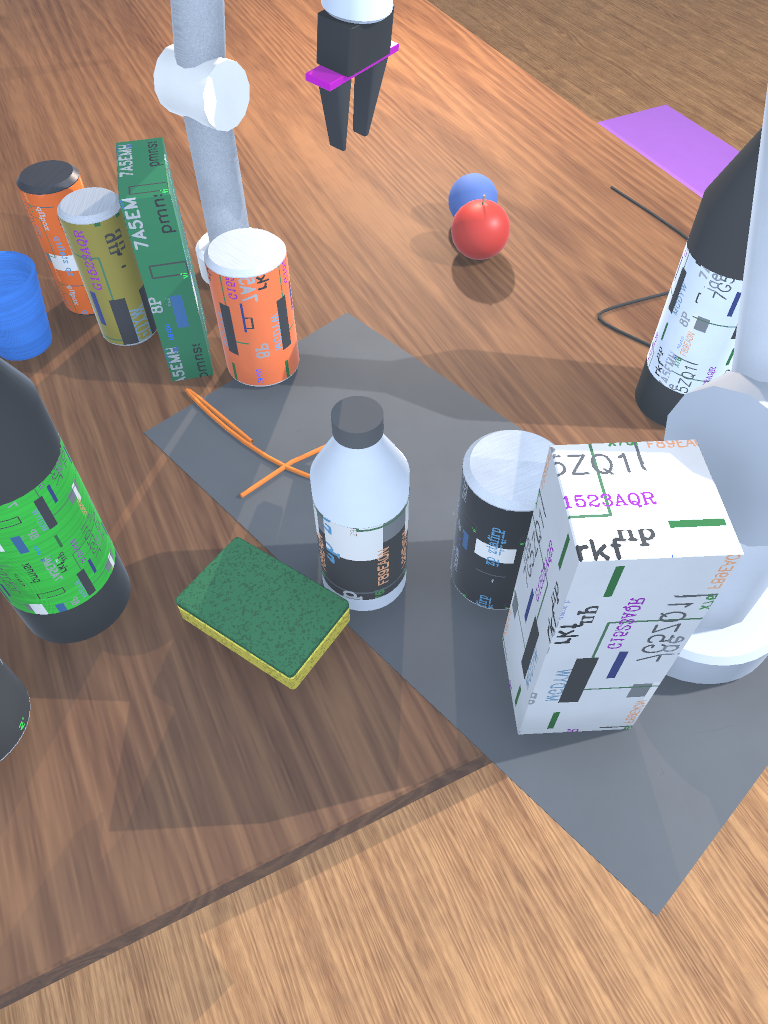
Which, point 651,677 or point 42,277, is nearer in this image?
point 651,677

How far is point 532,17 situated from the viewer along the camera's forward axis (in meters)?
3.04

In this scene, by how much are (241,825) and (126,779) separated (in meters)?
0.08

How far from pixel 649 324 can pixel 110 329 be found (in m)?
0.51

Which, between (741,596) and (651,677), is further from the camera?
(741,596)

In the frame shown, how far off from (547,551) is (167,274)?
0.40 meters

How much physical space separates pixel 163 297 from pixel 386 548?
30.1 cm

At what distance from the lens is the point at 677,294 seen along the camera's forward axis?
0.58 metres

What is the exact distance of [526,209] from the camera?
0.86 meters

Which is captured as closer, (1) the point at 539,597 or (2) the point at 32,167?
(1) the point at 539,597

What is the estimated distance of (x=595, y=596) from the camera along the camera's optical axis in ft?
1.16

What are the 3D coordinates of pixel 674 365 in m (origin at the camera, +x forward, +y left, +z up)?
(0.607, -0.233, 0.117)

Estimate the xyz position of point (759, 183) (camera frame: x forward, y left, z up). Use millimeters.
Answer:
(325, -161, 141)

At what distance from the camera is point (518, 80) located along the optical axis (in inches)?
42.12

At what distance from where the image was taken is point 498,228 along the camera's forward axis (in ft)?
2.51

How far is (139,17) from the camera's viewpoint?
1.22m

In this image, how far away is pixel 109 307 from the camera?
68.0cm
